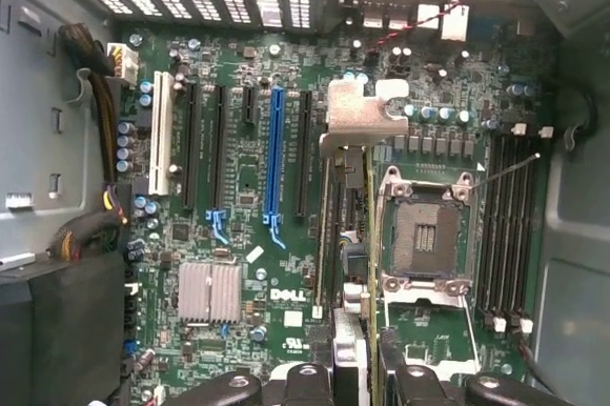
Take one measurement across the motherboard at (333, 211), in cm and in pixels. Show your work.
Actual size ≈ 30.4 cm
Endpoints: (132, 215), (541, 207)
Size in pixels = √((541 - 132)² + (215 - 207)²) = 409 px
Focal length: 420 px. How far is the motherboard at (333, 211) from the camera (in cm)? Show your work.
Distance = focal length · actual size / size in pixels = 420 · 30.4 / 409 = 31.2 cm
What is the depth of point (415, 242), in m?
0.310
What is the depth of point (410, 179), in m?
0.309
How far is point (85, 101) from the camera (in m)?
0.263
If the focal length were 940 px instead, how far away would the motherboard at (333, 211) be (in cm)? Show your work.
Distance = focal length · actual size / size in pixels = 940 · 30.4 / 409 = 69.9 cm
